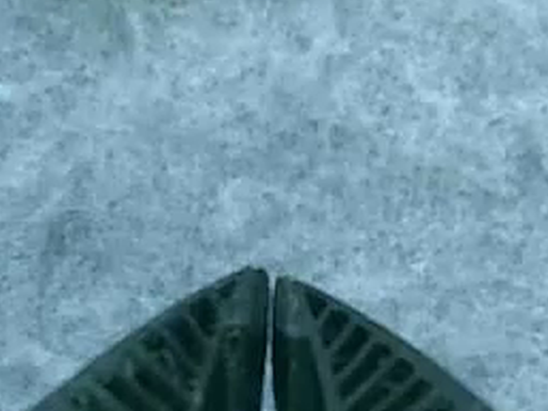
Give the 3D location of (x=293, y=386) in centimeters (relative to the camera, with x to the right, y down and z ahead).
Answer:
(0.2, 2.0, 11.1)

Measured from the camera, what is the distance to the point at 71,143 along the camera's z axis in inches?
5.72

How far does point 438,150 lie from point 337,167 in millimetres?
15

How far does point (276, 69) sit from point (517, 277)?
46mm

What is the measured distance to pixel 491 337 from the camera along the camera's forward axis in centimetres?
13.4

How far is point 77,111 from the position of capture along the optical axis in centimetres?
14.6

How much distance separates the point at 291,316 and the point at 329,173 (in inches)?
1.15

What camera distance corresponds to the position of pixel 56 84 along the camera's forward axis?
14.6 cm

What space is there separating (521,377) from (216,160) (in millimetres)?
53

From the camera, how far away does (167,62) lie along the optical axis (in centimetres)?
14.4

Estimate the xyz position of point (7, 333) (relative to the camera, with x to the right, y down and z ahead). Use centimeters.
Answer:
(-3.8, 1.8, 14.5)

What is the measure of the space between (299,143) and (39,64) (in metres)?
0.04

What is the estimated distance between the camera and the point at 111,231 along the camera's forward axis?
144 mm

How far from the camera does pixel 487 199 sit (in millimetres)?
136

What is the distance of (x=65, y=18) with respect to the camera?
147 mm

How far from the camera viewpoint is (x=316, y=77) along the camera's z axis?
0.14m

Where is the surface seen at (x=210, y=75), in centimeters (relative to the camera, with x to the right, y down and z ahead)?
(-1.0, -1.9, 14.3)

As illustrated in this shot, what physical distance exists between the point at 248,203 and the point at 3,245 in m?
0.04
